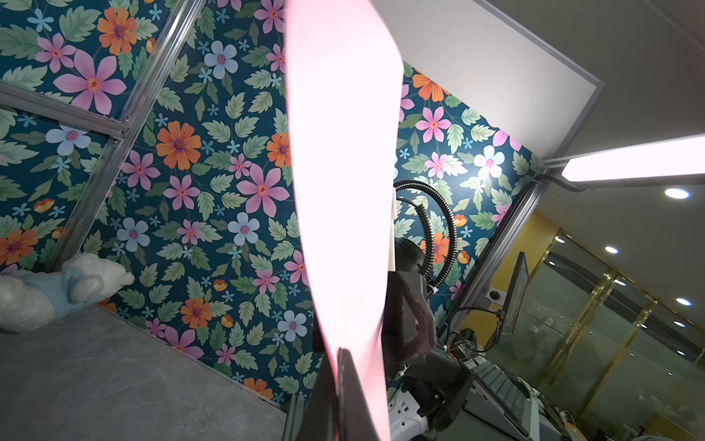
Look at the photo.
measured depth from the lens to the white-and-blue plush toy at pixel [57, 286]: 50.3 centimetres
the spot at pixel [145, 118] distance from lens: 63.9 centimetres
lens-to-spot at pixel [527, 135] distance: 67.5 centimetres
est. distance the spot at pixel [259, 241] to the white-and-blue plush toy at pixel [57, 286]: 40.9 centimetres
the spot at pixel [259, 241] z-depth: 69.3 centimetres
